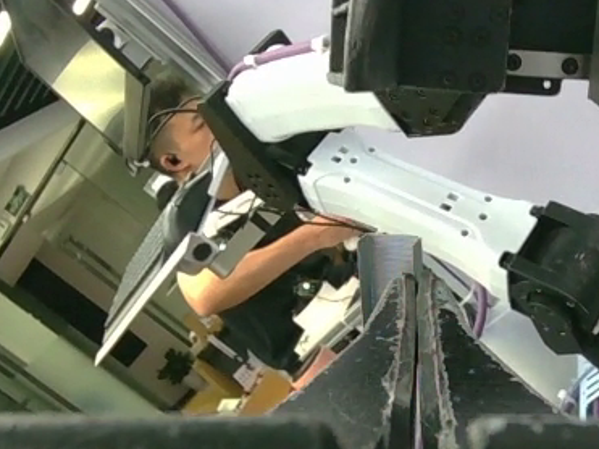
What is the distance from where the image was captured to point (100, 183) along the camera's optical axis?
486.0 cm

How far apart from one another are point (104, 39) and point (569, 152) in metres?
0.55

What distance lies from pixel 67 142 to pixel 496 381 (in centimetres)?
502.4

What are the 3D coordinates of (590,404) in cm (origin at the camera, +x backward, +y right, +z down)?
(-55.2, 24.2, 15.1)

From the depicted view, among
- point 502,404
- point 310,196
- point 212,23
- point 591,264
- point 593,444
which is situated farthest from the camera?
point 212,23

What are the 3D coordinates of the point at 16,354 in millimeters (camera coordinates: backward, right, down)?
(-4840, -1754, 827)

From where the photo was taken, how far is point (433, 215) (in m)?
0.51

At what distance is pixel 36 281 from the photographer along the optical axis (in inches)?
191.41

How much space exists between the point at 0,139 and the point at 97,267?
97.7 cm

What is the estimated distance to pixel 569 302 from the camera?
452mm

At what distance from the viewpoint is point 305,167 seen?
0.57 m

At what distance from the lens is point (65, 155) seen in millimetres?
4867

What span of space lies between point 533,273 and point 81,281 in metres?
4.70

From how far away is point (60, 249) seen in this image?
4.87 metres

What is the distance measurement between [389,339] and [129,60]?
2.609 ft

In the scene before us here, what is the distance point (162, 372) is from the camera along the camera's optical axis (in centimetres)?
497.4

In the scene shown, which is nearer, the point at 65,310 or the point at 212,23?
the point at 212,23

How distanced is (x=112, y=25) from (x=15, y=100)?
13.569 feet

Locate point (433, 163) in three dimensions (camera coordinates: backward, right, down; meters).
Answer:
(-0.837, 0.165, -0.074)

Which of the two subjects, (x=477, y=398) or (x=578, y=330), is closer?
(x=477, y=398)

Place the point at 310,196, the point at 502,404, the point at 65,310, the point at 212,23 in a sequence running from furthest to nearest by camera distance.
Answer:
1. the point at 65,310
2. the point at 212,23
3. the point at 310,196
4. the point at 502,404

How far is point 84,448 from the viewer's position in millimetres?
36

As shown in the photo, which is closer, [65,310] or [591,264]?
[591,264]
